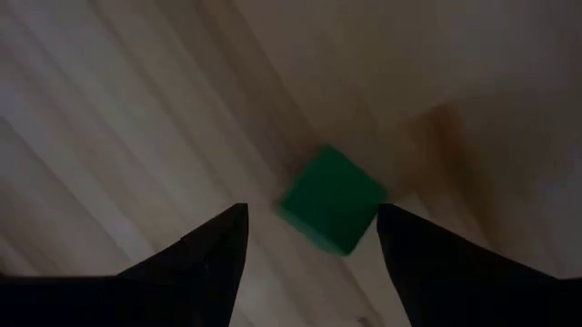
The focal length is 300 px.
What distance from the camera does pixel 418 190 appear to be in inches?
4.27

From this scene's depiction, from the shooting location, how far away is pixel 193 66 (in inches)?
4.60

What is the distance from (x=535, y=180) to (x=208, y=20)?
0.125 metres

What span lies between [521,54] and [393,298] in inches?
4.18

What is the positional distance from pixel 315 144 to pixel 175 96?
64 mm

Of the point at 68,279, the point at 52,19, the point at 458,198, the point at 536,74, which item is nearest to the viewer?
the point at 68,279

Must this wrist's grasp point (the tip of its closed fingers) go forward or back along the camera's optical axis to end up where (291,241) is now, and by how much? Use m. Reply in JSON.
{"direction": "forward", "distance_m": 0.027}

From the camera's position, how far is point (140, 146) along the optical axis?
0.143m

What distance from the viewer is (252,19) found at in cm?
10.2

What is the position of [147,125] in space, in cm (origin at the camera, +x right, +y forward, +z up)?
(-6.8, 13.6, 1.9)

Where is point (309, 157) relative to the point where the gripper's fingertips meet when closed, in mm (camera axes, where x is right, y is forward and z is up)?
(-4, 7, 22)

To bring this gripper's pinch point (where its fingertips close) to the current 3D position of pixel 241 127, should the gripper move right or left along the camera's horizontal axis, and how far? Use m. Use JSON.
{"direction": "left", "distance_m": 0.031}

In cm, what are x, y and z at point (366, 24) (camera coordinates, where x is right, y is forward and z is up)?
(2.3, 9.2, 4.5)

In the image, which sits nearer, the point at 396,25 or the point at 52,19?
the point at 396,25

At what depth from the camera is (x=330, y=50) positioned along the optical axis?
0.324 ft

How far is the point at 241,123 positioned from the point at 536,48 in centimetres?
9.9

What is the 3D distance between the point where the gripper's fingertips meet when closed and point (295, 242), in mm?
33

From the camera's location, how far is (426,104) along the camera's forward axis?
0.096 metres

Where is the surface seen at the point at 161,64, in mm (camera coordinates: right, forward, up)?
(-54, 121, 42)

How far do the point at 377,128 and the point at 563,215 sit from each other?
0.067 metres

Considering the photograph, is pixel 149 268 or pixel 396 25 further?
pixel 396 25

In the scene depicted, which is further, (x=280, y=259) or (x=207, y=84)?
(x=280, y=259)

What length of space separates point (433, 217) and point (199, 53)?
110 mm

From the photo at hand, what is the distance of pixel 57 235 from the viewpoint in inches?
7.83

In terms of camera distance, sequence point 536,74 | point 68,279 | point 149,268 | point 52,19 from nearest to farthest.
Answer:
point 68,279 → point 149,268 → point 536,74 → point 52,19

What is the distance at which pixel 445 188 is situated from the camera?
105 millimetres

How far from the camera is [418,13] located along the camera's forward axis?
0.285 feet
